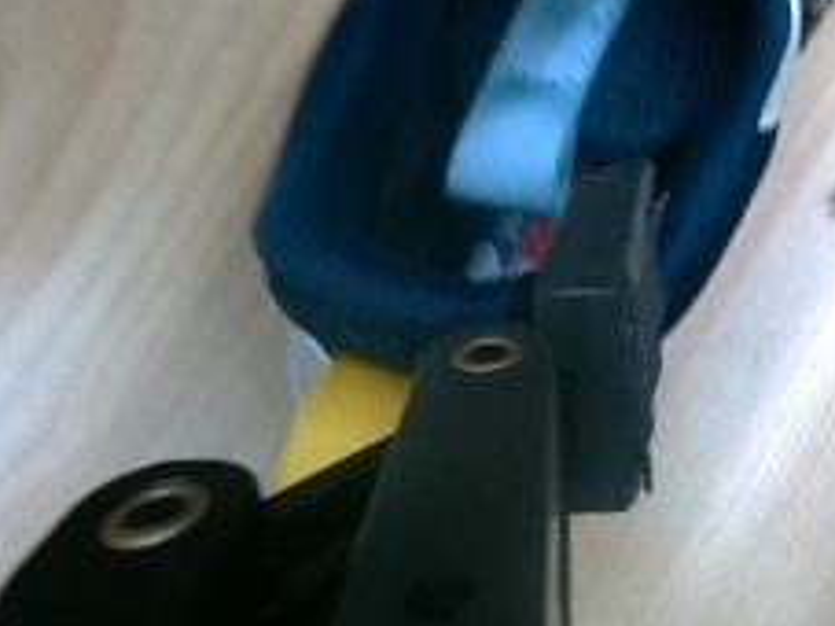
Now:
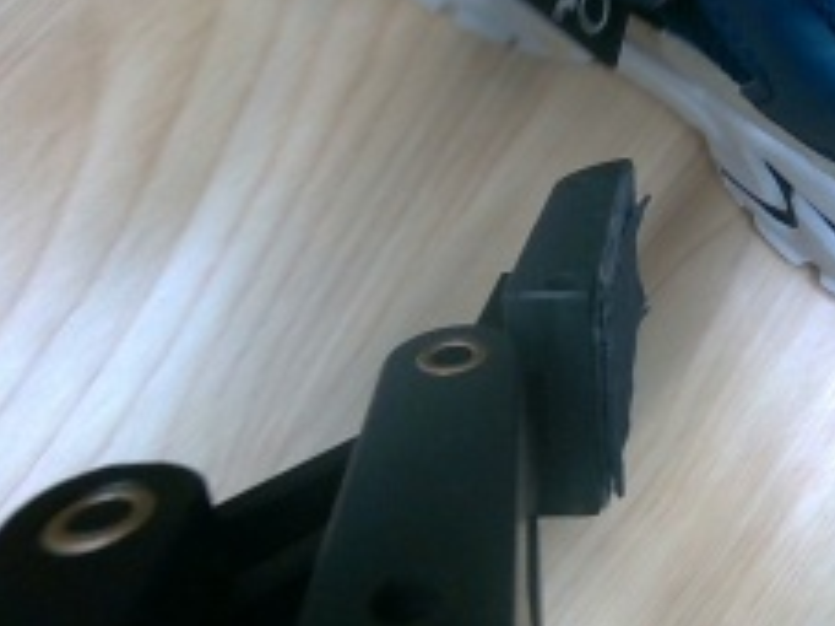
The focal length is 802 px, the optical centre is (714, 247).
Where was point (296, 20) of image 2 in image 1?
[184, 52]
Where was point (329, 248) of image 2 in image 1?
[209, 244]
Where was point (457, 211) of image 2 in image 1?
hidden
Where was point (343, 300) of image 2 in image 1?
[221, 289]
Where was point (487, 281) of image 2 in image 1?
hidden
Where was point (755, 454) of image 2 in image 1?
hidden
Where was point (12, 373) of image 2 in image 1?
out of view
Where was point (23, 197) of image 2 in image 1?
out of view
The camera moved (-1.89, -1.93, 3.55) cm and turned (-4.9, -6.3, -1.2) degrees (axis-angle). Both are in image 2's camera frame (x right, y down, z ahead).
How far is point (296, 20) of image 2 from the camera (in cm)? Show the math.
Same point in image 1: (184, 52)
Lens distortion: small
Corrected for the turn = (184, 52) rotated by (4.9, 6.3, 1.2) degrees = (296, -17)
Parallax in y = -17 - 20 = -37 px
Pixels from centre = -17 - 247 = -264 px
Depth = (focal length * move down - pixels from centre * move ahead) / parallax = (802 * (-1.93) - (-264) * 3.55) / (-37) = (-1547.86 - (-937.2)) / (-37) = -610.66 / (-37) = 16.5 cm
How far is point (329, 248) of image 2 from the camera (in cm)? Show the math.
Same point in image 1: (209, 244)
Lens distortion: small
Corrected for the turn = (209, 244) rotated by (4.9, 6.3, 1.2) degrees = (324, 168)
Parallax in y = 168 - 248 = -80 px
Pixels from centre = 168 - 247 = -79 px
Depth = (focal length * move down - pixels from centre * move ahead) / parallax = (802 * (-1.93) - (-79) * 3.55) / (-80) = (-1547.86 - (-280.45)) / (-80) = -1267.41 / (-80) = 15.8 cm
